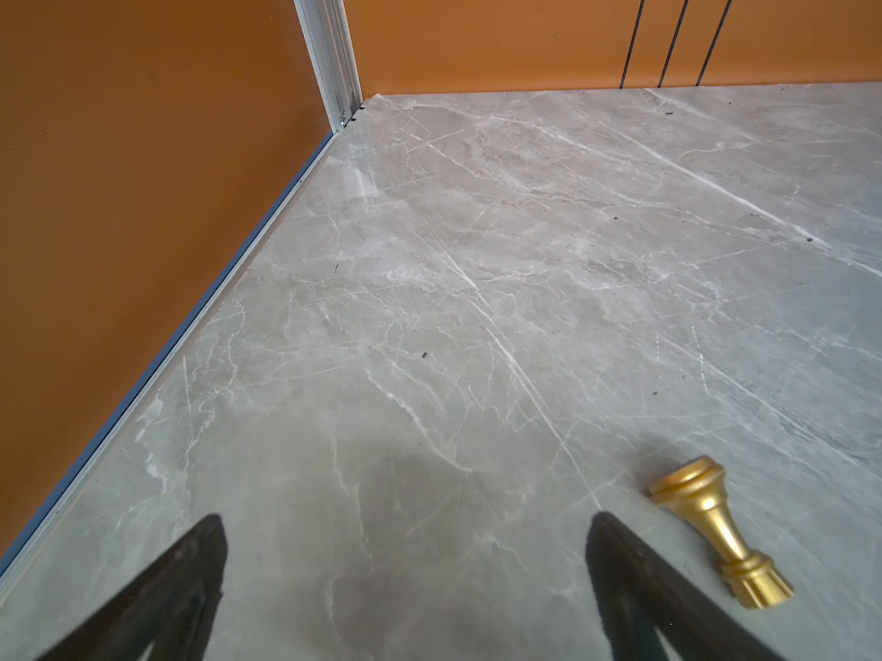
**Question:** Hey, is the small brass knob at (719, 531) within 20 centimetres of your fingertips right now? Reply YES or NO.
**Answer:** YES

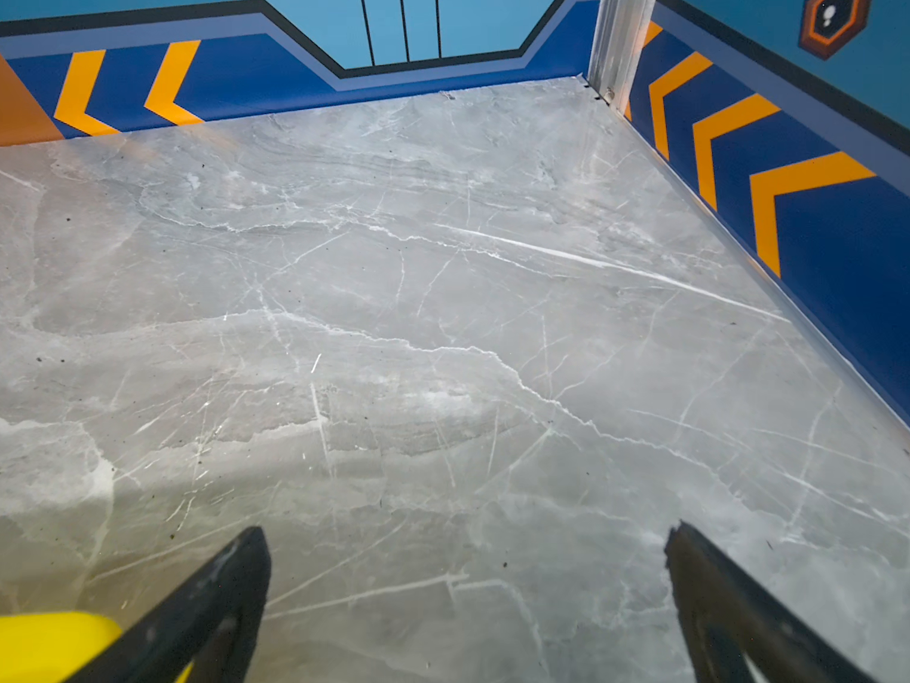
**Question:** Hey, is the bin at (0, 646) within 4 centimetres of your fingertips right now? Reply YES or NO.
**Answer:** NO

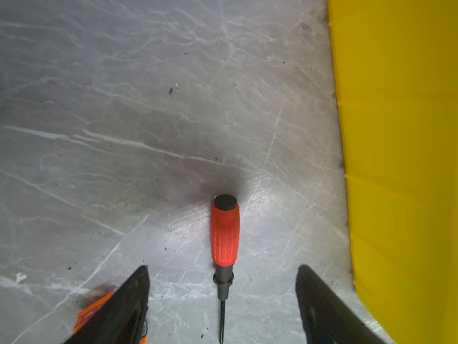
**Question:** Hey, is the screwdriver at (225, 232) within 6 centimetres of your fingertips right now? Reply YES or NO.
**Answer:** YES

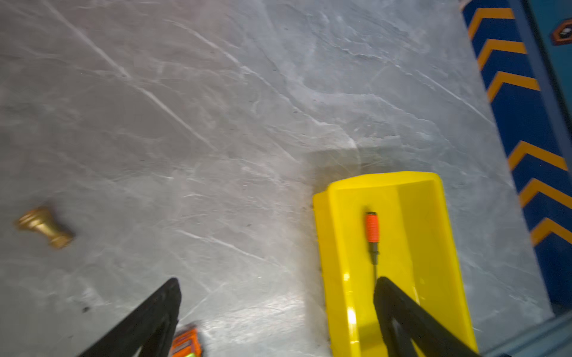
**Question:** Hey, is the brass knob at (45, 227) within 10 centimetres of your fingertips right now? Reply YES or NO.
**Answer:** NO

